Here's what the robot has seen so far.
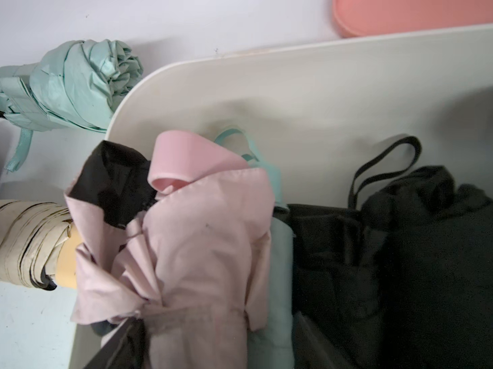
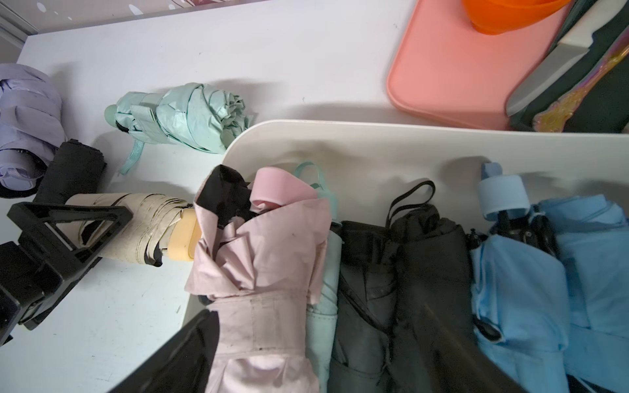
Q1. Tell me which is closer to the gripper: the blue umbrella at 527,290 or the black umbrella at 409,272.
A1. the black umbrella

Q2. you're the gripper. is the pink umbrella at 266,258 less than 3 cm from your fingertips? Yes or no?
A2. no

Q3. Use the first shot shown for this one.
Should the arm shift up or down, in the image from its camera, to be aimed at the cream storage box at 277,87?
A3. Up from the camera's view.

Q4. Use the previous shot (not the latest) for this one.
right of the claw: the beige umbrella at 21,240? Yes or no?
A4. no

